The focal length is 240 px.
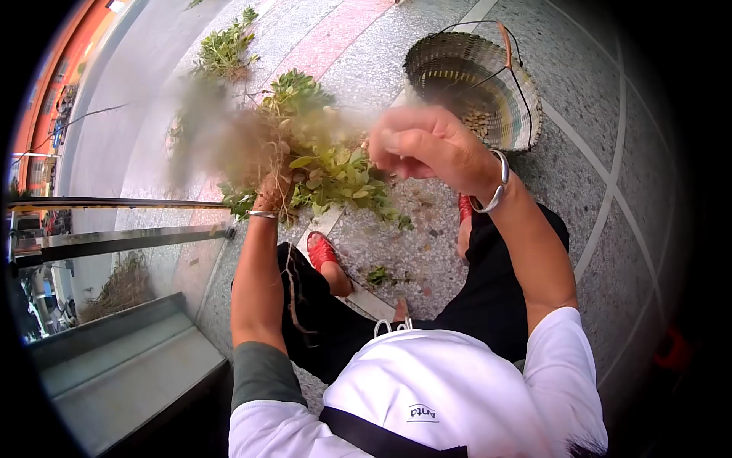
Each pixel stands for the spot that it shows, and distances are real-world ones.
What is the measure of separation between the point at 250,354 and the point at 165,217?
1.12 meters

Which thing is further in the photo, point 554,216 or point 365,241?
point 365,241

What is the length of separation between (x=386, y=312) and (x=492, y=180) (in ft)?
2.20

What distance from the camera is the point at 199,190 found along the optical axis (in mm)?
844

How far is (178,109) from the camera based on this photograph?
759 mm

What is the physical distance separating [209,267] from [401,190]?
33.53 inches

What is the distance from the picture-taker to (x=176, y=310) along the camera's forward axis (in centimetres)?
84.0

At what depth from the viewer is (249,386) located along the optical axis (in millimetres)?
190

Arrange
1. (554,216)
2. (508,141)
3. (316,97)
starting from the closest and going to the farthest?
(554,216)
(508,141)
(316,97)

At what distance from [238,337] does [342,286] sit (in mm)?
405

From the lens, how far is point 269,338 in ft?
0.92

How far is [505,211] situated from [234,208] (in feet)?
2.43

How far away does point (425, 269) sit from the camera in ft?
2.42

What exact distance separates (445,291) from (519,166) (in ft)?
1.66

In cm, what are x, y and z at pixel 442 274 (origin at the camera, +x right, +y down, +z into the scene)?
(25.6, 15.9, 73.1)

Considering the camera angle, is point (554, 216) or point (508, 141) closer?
point (554, 216)

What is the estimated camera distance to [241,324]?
27.7cm

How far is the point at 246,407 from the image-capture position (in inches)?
6.38

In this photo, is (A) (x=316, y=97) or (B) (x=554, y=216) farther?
(A) (x=316, y=97)

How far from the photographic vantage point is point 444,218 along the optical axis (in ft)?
2.37

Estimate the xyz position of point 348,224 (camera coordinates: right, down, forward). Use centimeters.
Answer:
(-5.1, -0.6, 76.3)

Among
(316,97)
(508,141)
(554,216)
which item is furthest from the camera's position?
(316,97)

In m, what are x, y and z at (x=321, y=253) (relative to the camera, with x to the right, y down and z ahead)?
(-0.135, 0.083, 0.729)
